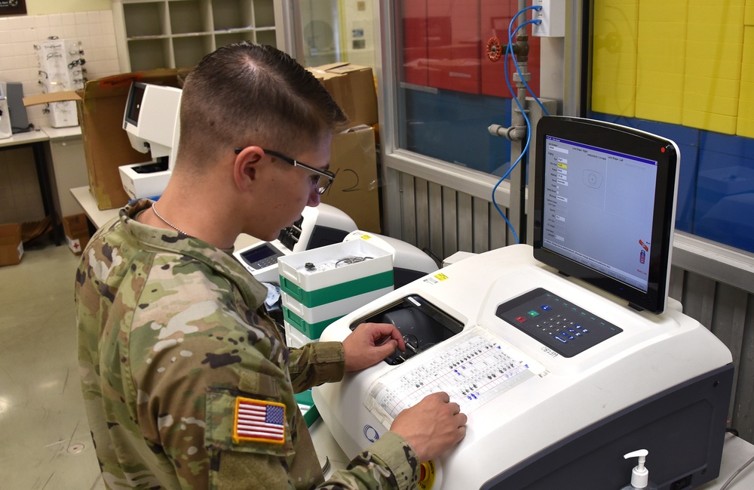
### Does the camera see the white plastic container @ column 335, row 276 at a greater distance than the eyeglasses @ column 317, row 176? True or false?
true

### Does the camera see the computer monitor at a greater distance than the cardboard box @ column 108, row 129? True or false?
false

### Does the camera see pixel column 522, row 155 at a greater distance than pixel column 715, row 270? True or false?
true

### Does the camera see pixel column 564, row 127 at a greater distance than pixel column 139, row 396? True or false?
true

